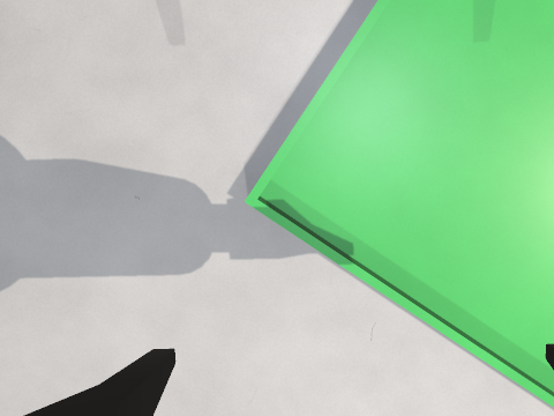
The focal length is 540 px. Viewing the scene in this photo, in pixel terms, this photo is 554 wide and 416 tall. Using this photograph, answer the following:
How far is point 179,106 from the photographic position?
8.87 inches

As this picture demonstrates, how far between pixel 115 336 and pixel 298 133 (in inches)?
4.80

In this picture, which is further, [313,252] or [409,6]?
[313,252]

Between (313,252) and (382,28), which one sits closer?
(382,28)

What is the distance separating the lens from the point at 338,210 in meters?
0.225

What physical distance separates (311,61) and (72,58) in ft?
0.319

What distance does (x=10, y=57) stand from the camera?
22.7cm

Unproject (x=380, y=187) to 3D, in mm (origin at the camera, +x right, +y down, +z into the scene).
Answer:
(43, -8, 222)

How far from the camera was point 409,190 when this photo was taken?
8.73 inches

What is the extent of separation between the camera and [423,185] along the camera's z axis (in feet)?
0.725

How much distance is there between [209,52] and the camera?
0.221 m

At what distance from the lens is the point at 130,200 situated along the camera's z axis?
23.3 centimetres

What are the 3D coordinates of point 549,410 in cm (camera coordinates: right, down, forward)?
(12.2, 9.0, 23.7)

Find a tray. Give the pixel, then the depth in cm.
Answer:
[498, 176], 21.8 cm

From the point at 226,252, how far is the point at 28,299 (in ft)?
0.299

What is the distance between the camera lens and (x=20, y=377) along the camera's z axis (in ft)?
0.823

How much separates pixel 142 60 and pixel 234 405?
0.155m
